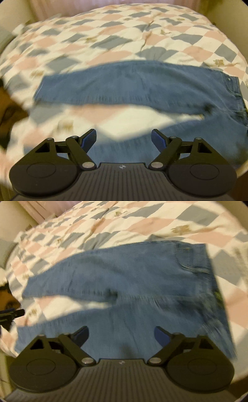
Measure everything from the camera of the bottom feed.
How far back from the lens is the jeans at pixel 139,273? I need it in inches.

11.7 inches.

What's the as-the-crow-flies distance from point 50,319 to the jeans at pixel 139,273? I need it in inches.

14.0 inches.

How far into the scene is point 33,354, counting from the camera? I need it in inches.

2.0 inches.

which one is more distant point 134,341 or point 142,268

Point 142,268.

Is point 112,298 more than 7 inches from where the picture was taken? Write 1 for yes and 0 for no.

1

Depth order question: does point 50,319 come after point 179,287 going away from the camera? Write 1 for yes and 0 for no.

1

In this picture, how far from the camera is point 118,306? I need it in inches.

10.5 inches.

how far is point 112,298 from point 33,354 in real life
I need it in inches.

9.7 inches.

